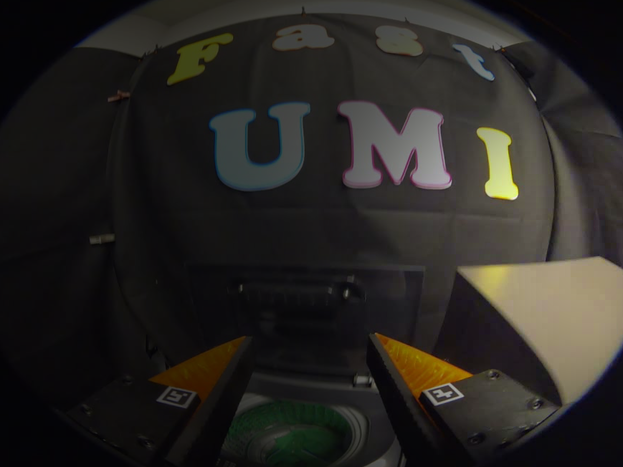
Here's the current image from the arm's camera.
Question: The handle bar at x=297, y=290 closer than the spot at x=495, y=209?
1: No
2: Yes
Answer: 2

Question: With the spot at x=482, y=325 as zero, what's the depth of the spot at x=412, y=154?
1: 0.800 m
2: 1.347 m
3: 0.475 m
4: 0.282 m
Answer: 3

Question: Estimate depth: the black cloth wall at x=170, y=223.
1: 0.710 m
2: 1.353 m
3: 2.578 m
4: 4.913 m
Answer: 1

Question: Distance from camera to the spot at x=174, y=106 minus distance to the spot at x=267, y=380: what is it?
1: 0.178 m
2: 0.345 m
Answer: 2

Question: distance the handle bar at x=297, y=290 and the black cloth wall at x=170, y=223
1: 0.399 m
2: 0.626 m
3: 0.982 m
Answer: 2

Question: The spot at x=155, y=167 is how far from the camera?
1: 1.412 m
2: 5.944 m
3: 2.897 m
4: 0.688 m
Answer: 4

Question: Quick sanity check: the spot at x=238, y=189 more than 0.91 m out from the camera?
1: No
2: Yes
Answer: 1

